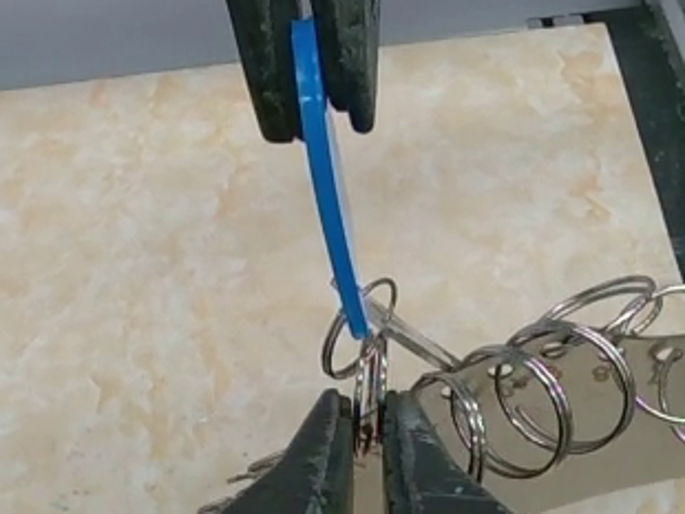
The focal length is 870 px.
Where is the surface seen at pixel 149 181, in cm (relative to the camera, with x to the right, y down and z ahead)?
(-12.6, -4.8, 56.8)

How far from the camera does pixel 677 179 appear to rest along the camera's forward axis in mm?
514

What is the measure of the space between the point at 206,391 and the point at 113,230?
0.489 feet

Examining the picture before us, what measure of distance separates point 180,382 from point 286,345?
0.058 meters

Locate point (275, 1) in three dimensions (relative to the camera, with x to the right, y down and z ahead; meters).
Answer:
(-0.007, -0.028, 0.097)

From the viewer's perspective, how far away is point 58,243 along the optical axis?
53.9cm

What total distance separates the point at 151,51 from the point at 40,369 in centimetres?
34.8

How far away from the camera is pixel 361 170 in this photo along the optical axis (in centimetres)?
54.1

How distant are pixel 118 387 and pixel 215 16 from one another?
1.193ft

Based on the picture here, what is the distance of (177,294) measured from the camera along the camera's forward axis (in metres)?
0.492

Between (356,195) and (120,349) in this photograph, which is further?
(356,195)

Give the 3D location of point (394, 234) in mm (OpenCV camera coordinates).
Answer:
(30, -12, 497)

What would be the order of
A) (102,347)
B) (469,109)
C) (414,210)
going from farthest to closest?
(469,109), (414,210), (102,347)

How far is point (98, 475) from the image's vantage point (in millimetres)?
415

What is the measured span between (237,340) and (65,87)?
0.307 meters

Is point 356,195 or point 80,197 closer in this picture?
point 356,195

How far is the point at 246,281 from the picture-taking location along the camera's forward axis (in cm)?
49.0

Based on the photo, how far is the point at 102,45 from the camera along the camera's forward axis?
0.727m

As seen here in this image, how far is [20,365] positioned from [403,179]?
0.244 meters

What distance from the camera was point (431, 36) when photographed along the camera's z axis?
0.709 m

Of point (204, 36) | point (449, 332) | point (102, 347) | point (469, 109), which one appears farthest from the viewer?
point (204, 36)

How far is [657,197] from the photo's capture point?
485 millimetres

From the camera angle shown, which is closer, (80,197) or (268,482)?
(268,482)
